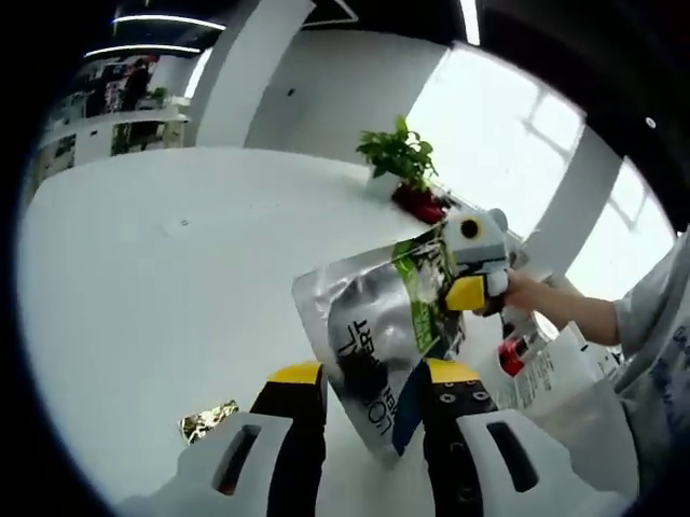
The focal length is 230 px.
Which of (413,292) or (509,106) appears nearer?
(413,292)

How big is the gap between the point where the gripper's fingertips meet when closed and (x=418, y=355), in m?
0.033

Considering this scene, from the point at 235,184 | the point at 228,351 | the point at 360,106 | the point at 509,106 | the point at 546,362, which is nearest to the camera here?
the point at 546,362

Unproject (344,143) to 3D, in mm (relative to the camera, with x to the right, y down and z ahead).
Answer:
(-254, -1375, 2310)

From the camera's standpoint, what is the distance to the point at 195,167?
1.535ft

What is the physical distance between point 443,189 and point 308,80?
2.211 meters

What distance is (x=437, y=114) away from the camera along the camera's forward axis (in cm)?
188.4

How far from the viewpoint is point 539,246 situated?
1.820 meters

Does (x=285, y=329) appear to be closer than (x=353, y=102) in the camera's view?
Yes

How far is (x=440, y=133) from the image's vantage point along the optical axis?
6.385 ft

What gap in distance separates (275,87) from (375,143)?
8.635 feet

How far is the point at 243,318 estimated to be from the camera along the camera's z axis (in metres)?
0.221

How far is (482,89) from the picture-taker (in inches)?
62.83

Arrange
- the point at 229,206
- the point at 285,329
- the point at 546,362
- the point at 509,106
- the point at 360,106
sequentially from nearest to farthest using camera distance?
1. the point at 546,362
2. the point at 285,329
3. the point at 229,206
4. the point at 509,106
5. the point at 360,106

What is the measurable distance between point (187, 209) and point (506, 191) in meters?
2.398

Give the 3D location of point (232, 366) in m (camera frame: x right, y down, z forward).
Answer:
(-0.126, 0.095, 0.171)

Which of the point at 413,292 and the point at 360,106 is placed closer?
the point at 413,292

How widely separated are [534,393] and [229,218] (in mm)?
475

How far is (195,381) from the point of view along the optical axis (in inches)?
5.43

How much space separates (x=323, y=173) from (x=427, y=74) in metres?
1.979

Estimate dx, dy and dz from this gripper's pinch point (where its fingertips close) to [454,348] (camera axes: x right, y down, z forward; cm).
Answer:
(7.5, 1.8, 4.7)

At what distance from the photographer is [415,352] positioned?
0.123 metres

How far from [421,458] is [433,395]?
16.8 cm

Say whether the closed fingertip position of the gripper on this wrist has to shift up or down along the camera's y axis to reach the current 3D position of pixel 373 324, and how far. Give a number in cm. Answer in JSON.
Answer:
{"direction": "up", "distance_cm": 2.4}

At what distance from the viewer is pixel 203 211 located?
334mm

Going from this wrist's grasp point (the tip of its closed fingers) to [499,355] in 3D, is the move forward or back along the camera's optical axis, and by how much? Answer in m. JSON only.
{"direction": "forward", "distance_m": 0.038}

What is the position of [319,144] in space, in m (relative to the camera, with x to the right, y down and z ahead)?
(-0.559, -1.427, 2.391)
